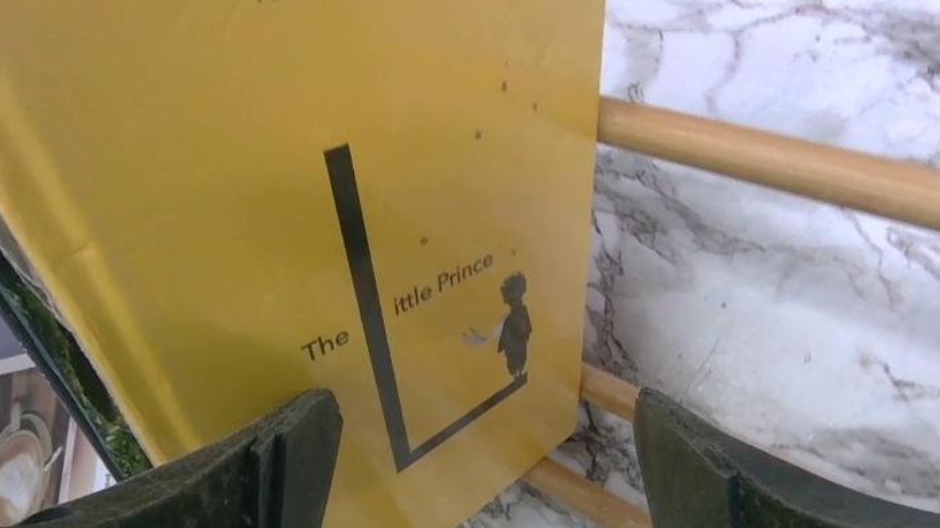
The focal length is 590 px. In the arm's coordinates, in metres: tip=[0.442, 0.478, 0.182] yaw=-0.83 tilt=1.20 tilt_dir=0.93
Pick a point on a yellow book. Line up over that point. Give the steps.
Yellow book: at (284, 174)
Going straight down, the gripper lands at: (633, 446)
Offset right in the image ~ -0.017 m
Offset up in the image ~ 0.040 m
Image right, in the arm's axes = (cos(yaw), sin(yaw)) = (cos(-0.83), sin(-0.83)) = (0.675, -0.738)
Image up, in the arm's axes = (-sin(yaw), cos(yaw)) = (0.738, 0.675)
Move = offset right * image right + offset up * image up = -0.017 * (0.675, -0.738) + 0.040 * (0.738, 0.675) = (0.018, 0.040) m
Target = tip + move = (0.442, 0.478) + (0.018, 0.040) = (0.460, 0.518) m
Length of the move = sqrt(0.018**2 + 0.040**2) = 0.044 m
Already lined up (within 0.02 m)? 0.044 >= 0.02, so no
